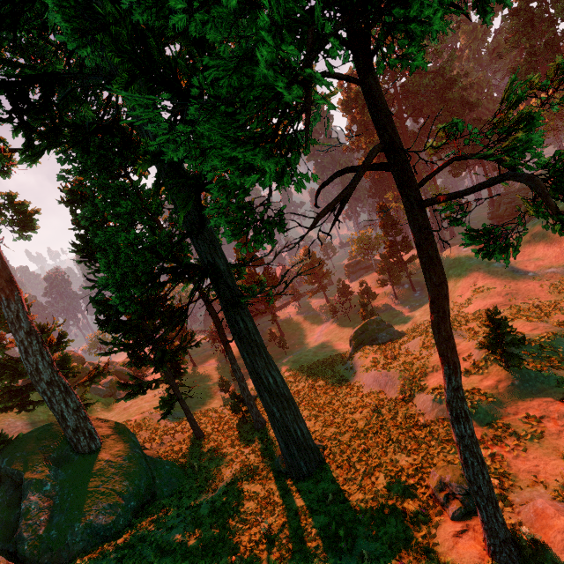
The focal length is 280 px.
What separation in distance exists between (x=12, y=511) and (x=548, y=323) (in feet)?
114

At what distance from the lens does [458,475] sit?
1026 cm

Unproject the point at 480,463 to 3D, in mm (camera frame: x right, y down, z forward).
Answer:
(5244, 4779, 7441)

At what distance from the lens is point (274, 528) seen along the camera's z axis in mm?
12328

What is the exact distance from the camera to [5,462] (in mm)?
17516

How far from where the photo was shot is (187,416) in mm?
25859

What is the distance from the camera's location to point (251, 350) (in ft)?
48.8

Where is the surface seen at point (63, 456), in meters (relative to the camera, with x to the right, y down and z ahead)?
(-14.43, 11.51, 18.66)

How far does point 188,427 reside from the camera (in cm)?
2861

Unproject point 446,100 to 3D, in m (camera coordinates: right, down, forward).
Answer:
(28.01, -30.87, 48.06)

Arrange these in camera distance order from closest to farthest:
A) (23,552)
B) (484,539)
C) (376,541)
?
1. (484,539)
2. (376,541)
3. (23,552)

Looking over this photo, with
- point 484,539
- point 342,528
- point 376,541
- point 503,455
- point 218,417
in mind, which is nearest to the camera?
point 484,539

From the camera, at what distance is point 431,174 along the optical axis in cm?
605

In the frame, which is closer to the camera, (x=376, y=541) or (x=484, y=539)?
(x=484, y=539)

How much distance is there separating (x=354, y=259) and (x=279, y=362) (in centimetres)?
3456

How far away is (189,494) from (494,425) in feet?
59.1

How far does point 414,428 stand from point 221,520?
420 inches

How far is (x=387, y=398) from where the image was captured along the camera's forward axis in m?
18.9

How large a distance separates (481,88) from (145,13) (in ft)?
292

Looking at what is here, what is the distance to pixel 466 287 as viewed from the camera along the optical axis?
3366 centimetres

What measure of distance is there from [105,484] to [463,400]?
803 inches

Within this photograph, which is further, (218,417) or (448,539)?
(218,417)
